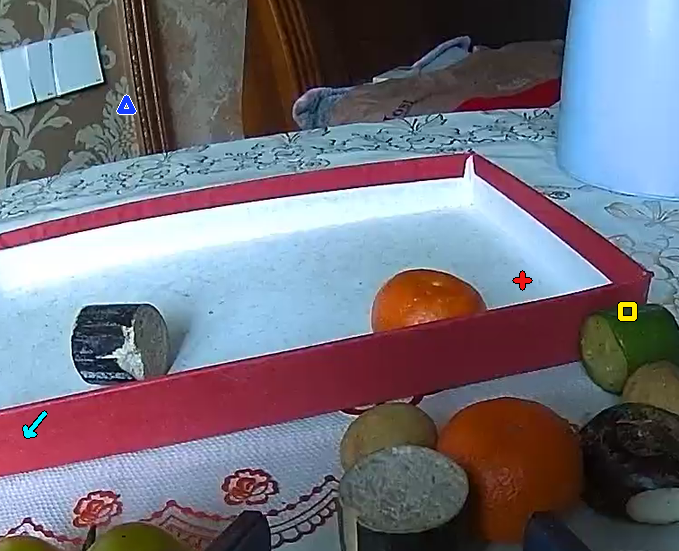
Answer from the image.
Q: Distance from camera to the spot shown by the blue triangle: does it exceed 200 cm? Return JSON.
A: {"answer": false}
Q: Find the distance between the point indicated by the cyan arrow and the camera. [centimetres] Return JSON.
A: {"answer_cm": 21.0}
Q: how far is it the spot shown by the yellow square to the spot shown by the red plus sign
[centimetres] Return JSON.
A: {"answer_cm": 9.4}
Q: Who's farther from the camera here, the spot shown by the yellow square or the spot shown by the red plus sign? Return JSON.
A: {"answer": "spot shown by the red plus sign"}
